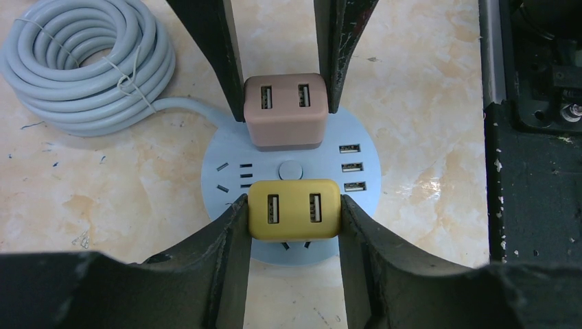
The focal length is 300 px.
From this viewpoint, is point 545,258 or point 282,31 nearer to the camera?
point 545,258

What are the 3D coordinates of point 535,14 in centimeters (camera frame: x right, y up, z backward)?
(17.8, 11.2, -21.7)

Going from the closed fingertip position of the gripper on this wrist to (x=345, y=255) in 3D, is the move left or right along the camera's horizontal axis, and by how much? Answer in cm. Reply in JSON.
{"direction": "right", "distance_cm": 2.0}

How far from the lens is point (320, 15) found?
0.14 m

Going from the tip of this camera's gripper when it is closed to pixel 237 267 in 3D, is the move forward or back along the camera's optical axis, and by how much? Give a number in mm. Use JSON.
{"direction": "back", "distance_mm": 47}

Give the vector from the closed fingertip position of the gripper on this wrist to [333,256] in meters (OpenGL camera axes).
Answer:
(0.022, -0.034, -0.024)

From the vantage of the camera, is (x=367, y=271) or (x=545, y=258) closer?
(x=367, y=271)

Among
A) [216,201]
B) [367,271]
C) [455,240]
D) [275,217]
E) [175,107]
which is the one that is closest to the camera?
[367,271]

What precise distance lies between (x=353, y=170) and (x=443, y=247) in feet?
0.26

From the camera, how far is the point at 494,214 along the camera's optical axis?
0.647 feet

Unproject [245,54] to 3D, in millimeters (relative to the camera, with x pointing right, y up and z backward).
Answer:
(-40, 88, -237)

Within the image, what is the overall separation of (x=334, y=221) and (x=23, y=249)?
0.696ft

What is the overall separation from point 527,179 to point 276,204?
0.605 ft

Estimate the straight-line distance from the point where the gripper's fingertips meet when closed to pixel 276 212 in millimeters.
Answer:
25

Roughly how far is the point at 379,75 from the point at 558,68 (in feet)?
0.41

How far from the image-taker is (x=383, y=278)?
70mm

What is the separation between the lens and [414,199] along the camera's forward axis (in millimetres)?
201

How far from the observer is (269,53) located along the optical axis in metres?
0.24

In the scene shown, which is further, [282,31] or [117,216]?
[282,31]

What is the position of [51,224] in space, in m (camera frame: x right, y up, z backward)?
(-0.167, -0.041, -0.200)

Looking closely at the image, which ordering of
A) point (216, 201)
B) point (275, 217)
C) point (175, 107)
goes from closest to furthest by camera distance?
point (275, 217) < point (216, 201) < point (175, 107)

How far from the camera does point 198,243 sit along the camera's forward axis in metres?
0.09

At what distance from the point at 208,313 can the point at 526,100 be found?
0.25 metres

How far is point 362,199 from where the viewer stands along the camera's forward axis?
0.17 meters

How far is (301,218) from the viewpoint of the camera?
124 millimetres

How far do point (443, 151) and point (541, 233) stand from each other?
0.262 feet

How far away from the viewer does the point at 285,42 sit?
0.24 m
